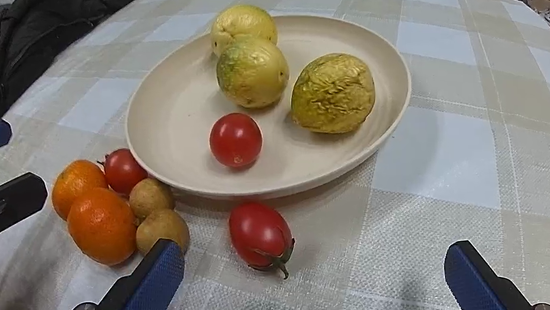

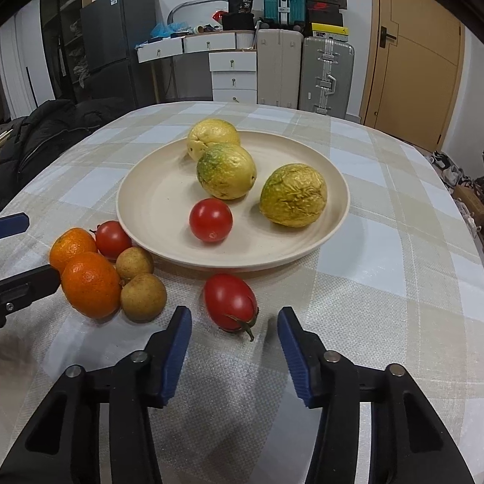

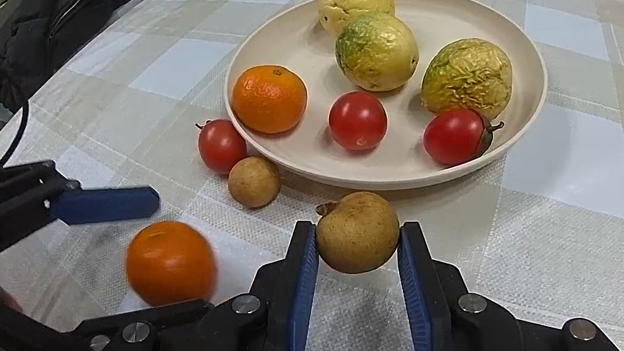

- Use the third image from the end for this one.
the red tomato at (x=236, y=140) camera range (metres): 0.17
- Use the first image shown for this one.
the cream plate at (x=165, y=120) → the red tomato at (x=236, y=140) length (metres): 0.09
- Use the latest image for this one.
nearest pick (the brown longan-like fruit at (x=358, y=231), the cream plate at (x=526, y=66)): brown longan-like fruit
